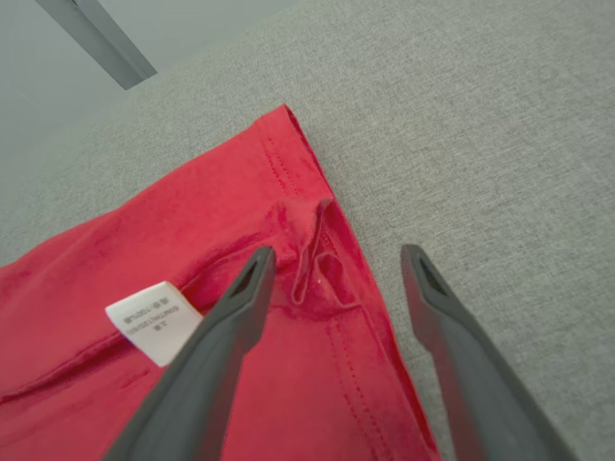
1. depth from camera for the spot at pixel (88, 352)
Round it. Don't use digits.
fourteen centimetres
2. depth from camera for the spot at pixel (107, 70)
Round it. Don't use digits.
fifty-seven centimetres
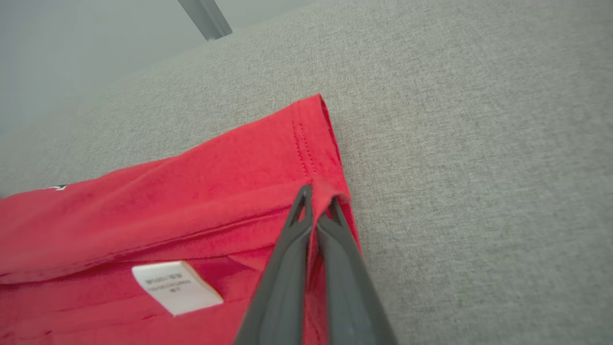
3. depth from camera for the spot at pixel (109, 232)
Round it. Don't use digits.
thirteen centimetres
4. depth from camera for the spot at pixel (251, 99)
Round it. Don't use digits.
eighteen centimetres
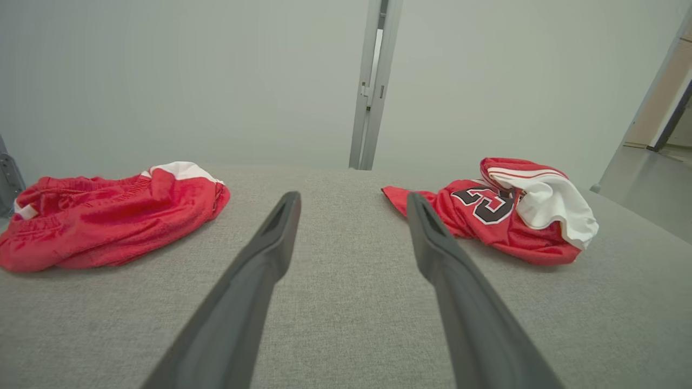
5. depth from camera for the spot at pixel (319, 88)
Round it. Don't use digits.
seventy-four centimetres
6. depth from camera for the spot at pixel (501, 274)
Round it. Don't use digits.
thirty centimetres
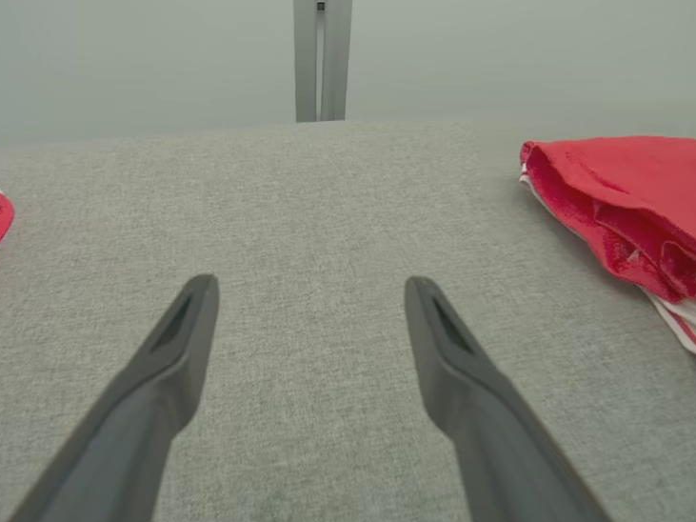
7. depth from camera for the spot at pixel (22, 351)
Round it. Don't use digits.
eighteen centimetres
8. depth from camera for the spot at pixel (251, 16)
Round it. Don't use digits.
sixty-two centimetres
